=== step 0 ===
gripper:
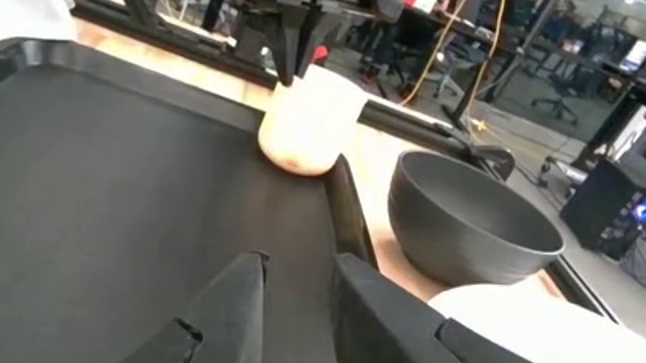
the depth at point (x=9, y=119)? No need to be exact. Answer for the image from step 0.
I'd say 0.39 meters.

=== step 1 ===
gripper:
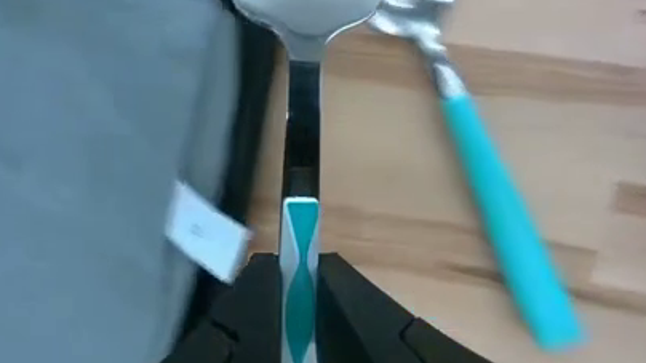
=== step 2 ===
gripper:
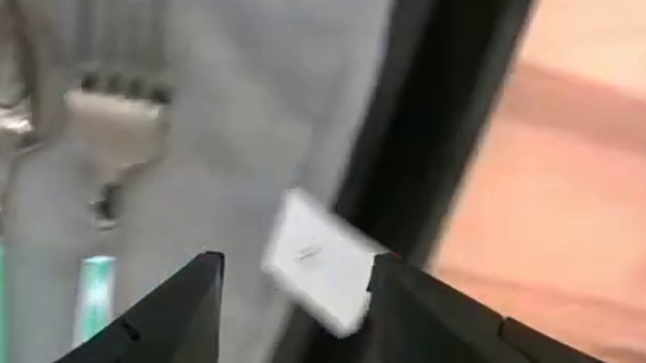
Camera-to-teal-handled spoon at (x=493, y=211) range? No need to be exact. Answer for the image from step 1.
Approximately 0.22 meters.

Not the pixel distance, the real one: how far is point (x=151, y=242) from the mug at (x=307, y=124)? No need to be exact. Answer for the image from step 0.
About 0.21 meters apart.

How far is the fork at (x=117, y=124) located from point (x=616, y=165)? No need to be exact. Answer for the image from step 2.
Roughly 0.17 meters in a straight line.

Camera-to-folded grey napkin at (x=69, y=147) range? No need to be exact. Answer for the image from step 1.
I'd estimate 0.23 meters.

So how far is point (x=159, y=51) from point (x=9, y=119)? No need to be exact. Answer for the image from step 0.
Close to 0.31 meters.

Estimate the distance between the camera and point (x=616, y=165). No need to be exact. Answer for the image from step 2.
Roughly 0.20 meters from the viewpoint.

